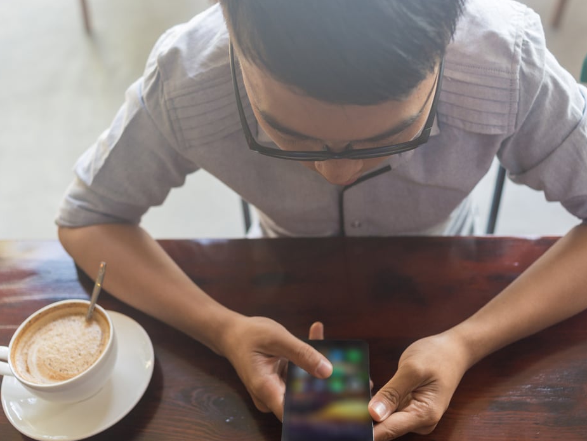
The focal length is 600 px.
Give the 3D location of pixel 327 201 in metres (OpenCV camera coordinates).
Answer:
(0.06, -0.03, 1.03)

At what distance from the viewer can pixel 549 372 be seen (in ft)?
2.65

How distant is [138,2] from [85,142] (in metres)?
1.08

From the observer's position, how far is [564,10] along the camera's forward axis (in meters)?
2.86

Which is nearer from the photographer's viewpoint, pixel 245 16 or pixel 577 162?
pixel 245 16

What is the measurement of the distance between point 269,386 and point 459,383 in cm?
26

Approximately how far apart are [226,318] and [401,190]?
370 millimetres

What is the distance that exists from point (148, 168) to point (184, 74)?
174mm

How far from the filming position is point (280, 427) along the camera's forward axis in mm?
778

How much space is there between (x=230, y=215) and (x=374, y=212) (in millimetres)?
1315

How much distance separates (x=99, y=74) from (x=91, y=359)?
7.65 ft

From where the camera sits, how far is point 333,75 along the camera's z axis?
1.93ft

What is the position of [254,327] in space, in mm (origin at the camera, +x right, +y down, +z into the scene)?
(-55, 149, 836)

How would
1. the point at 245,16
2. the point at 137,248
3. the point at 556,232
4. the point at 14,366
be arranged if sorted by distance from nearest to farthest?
the point at 245,16, the point at 14,366, the point at 137,248, the point at 556,232

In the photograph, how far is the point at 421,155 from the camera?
0.95m

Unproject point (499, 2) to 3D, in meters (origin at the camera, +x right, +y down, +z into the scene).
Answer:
(0.30, -0.32, 0.87)

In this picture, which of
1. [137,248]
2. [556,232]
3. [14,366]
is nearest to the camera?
[14,366]

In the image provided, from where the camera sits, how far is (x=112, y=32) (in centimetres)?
307

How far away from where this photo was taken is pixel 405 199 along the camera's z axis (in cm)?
104

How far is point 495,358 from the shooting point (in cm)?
83

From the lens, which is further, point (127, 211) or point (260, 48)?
point (127, 211)

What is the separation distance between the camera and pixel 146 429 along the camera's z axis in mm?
789

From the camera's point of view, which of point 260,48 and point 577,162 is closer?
point 260,48
